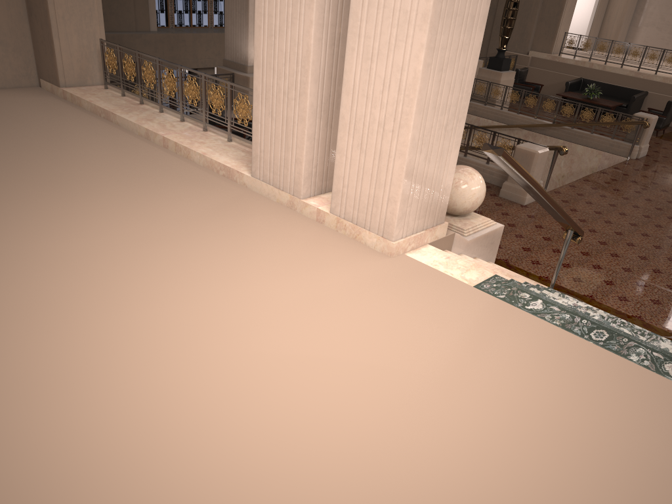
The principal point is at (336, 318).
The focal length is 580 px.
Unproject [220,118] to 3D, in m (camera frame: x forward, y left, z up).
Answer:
(9.19, 1.83, 3.18)

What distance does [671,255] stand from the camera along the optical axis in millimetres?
7679

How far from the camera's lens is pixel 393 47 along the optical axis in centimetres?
393

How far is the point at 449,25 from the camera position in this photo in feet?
12.6

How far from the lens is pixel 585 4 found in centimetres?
1928

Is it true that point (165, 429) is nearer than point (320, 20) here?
Yes

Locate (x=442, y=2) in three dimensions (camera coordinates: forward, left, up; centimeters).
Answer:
(371, -68, 202)

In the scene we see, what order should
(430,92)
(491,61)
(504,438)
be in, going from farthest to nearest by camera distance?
(491,61) → (430,92) → (504,438)

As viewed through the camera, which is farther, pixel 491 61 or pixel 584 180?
pixel 491 61

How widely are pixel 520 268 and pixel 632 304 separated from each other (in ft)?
4.16

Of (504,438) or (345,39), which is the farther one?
(345,39)

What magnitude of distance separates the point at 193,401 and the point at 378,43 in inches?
109

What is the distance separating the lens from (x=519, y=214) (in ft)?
27.7

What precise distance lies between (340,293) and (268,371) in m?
1.01

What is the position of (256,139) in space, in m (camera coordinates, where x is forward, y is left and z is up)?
(5.23, 0.72, 1.62)

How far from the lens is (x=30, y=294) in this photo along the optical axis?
3.59 m

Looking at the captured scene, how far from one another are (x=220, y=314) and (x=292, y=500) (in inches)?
59.7

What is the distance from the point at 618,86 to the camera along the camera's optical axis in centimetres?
1556

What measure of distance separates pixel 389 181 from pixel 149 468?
2.75 metres

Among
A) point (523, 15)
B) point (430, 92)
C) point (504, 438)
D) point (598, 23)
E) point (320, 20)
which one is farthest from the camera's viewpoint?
point (598, 23)

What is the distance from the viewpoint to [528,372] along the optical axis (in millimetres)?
3411

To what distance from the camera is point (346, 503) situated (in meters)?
2.46

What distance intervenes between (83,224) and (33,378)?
195 cm
